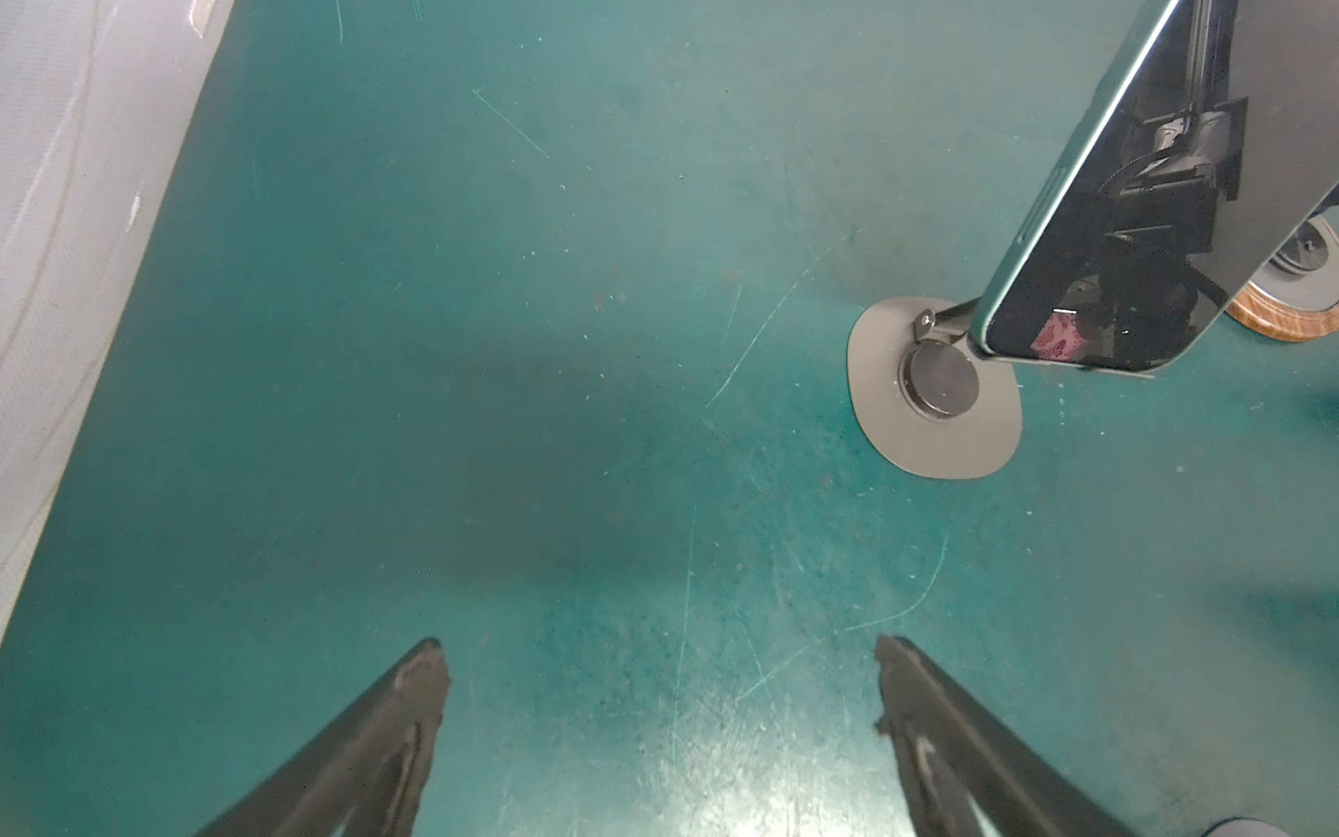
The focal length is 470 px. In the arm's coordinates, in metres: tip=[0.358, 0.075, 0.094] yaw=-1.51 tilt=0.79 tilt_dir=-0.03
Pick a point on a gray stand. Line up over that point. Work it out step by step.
Gray stand: at (936, 405)
Spot straight below the gripper: (636, 628)
Gap right in the image ≈ 0.133 m
Gap up in the image ≈ 0.083 m
Image right, in the arm's axes = (cos(yaw), sin(yaw)) = (cos(-1.51), sin(-1.51)) = (0.061, -0.998)
Image up, in the arm's axes = (-sin(yaw), cos(yaw)) = (0.998, 0.061)
Move = gap right × image right + gap up × image up = 0.133 × (0.061, -0.998) + 0.083 × (0.998, 0.061) = (0.091, -0.128) m
New position = tip + move = (0.358, 0.075) + (0.091, -0.128) = (0.449, -0.053) m
Length of the move = √(0.091² + (-0.128)²) = 0.157 m
Lined up already (within 0.02 m)? 0.157 ≥ 0.02, so no
